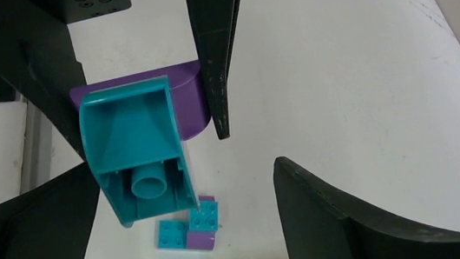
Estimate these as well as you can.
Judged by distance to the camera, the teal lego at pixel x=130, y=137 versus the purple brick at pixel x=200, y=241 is closer.
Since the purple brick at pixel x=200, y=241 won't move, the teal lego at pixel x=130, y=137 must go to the right in the image to meet it.
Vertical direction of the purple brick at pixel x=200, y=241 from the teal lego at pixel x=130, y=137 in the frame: down
